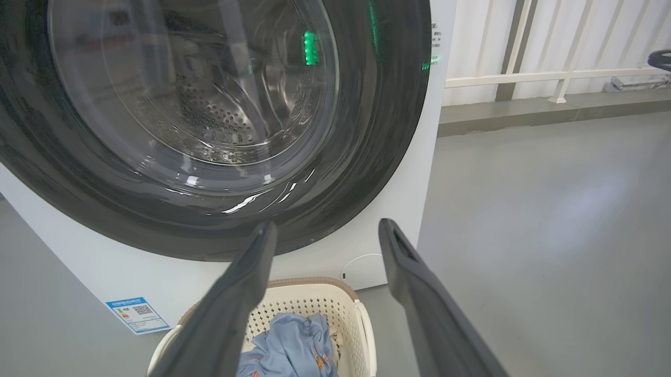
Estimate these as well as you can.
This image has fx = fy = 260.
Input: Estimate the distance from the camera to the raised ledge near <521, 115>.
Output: Approx. 1269 millimetres
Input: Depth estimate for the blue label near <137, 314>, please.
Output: Approx. 449 millimetres
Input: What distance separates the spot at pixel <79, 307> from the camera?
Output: Approx. 563 millimetres
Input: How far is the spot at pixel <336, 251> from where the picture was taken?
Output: Approx. 464 millimetres
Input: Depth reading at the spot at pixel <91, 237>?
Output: Approx. 347 millimetres
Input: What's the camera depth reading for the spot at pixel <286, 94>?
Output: Approx. 336 millimetres
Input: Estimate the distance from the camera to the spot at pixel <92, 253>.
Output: Approx. 361 millimetres
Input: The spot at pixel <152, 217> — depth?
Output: Approx. 327 millimetres
